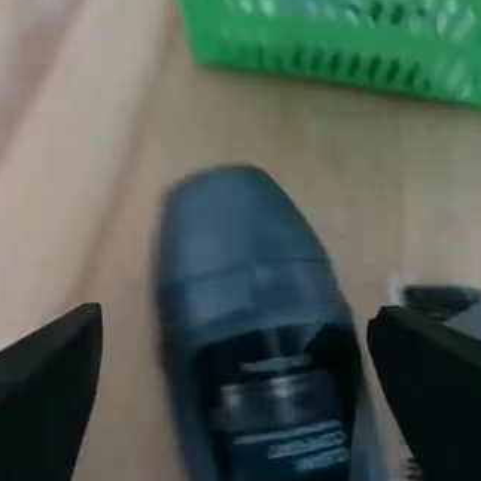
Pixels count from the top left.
Give me the range from the camera to the green bin @ (447, 34).
16.1 centimeters
How far to the left or right of where the gripper is pointing is the green bin @ (447, 34)?
Right 7.5 centimeters
In the gripper's camera frame: up or down to point at the green bin @ (447, 34)?
Up
